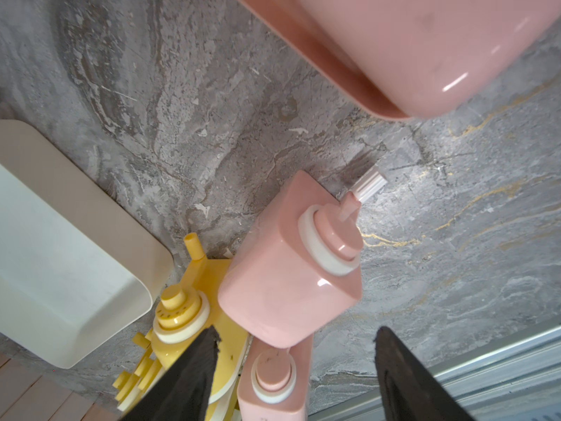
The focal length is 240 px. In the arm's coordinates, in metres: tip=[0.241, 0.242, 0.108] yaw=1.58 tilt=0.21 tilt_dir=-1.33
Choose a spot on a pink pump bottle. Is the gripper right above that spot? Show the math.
Pink pump bottle: at (291, 282)
Going straight down, the gripper lands at: (307, 303)
Error right in the picture ≈ -0.008 m
Error up in the picture ≈ 0.011 m
Picture right, in the arm's axes = (cos(yaw), sin(yaw)) = (cos(1.58), sin(1.58)) = (-0.009, 1.000)
Picture up, in the arm's axes = (-sin(yaw), cos(yaw)) = (-1.000, -0.009)
Move = error right · picture right + error up · picture up = -0.008 · (-0.009, 1.000) + 0.011 · (-1.000, -0.009) = (-0.011, -0.008) m
Goal = tip + move = (0.241, 0.242) + (-0.011, -0.008) = (0.230, 0.234) m
Length of the move = √((-0.011)² + (-0.008)²) = 0.014 m
Lined up (within 0.02 m)? 0.014 < 0.02, so yes
